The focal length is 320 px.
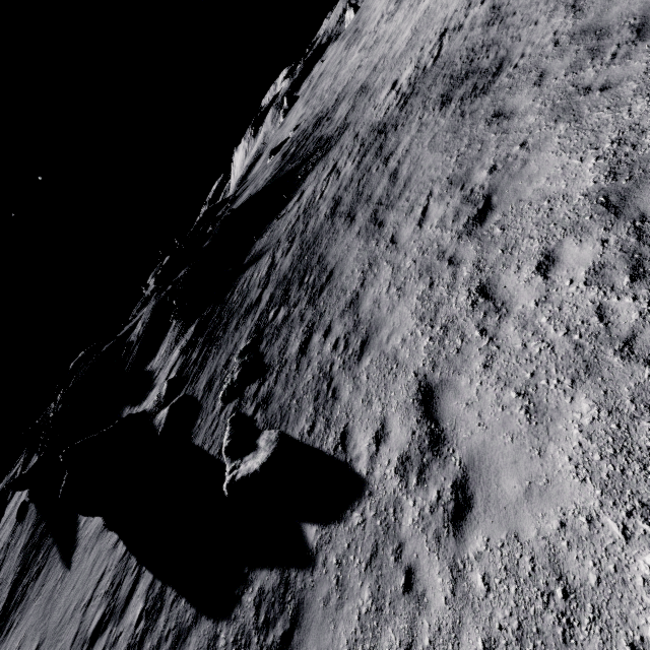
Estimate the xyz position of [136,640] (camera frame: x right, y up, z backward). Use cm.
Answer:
(-515, -862, -888)

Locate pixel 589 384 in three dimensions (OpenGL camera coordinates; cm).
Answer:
(328, -74, -403)

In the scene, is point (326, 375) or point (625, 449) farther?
point (326, 375)

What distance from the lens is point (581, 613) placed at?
3.15 m

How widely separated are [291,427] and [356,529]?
3.43m

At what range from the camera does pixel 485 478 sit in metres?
4.43

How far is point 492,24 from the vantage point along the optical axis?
11.7m

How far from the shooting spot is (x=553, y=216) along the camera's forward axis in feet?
18.5

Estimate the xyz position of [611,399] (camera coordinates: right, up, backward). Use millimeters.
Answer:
(3338, -869, -3781)

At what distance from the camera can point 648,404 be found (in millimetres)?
3512

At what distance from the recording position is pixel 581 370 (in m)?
4.17

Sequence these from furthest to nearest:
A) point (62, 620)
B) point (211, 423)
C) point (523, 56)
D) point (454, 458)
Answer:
point (62, 620), point (211, 423), point (523, 56), point (454, 458)

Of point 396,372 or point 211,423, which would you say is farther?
point 211,423

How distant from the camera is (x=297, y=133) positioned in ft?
166

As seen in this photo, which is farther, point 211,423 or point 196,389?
point 196,389

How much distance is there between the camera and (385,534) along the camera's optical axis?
17.0ft

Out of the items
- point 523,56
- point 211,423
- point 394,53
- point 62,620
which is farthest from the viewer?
point 394,53

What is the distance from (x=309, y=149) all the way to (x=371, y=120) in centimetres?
1101

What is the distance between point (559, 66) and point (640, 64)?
7.37 ft

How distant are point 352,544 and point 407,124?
1457 cm

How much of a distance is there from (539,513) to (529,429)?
99cm

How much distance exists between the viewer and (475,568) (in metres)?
4.02

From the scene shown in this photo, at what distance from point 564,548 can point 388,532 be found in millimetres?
2463
